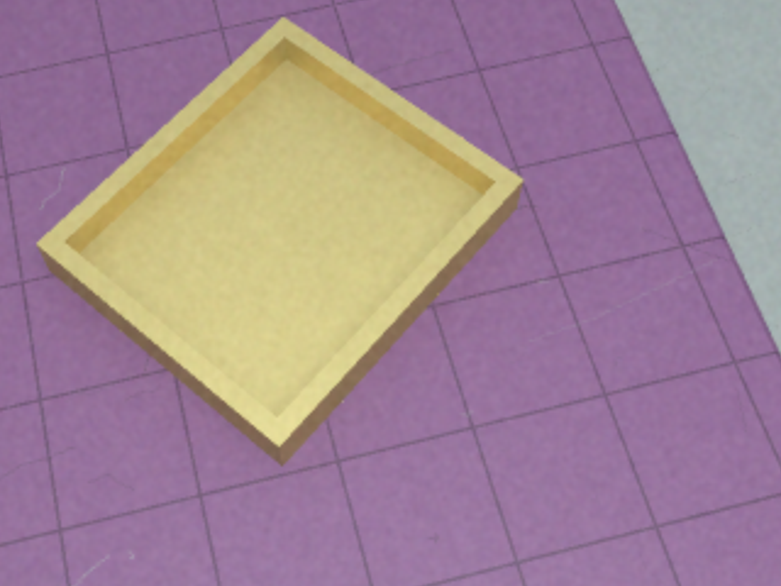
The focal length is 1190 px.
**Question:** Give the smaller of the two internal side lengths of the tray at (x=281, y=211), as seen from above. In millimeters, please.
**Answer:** 60 mm

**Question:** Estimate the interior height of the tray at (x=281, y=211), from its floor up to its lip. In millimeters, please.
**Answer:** 8 mm

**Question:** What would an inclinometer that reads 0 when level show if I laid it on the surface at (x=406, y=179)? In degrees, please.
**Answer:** 0°

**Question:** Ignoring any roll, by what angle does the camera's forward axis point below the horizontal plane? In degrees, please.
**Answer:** 64°

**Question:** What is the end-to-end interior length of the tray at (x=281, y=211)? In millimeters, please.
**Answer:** 70 mm

